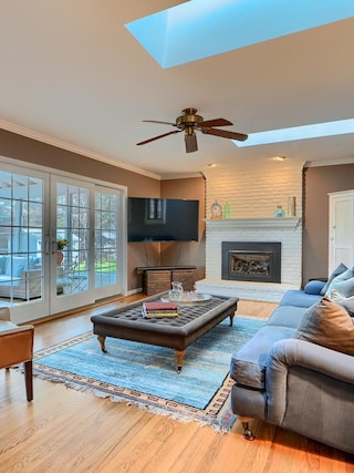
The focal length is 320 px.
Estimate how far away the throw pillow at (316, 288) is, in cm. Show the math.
Opposite edges: (303, 287), (324, 287)
Physical size ≈ 26.2 cm
Size in pixels = 324 - 303 = 21 px
Depth = focal length · physical size / size in pixels = 320 · 26.2 / 21 = 399.2 cm
